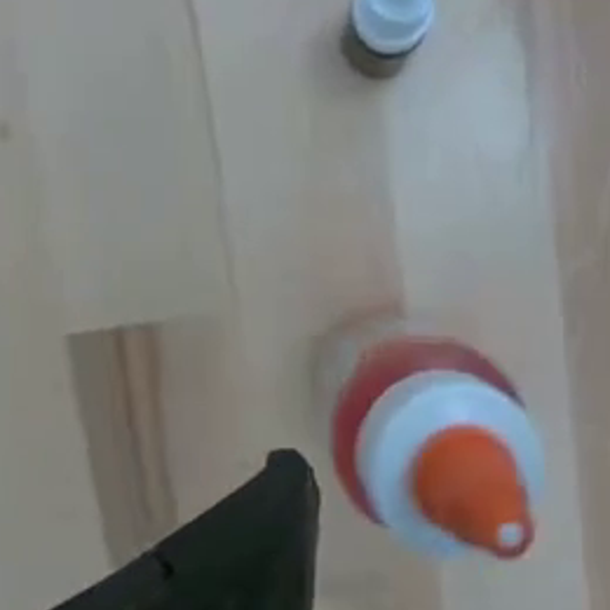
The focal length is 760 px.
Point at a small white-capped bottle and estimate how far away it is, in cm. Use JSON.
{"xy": [390, 19], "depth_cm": 16.1}
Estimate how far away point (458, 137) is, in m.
0.201
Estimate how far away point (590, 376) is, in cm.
21.5
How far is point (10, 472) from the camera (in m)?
0.194
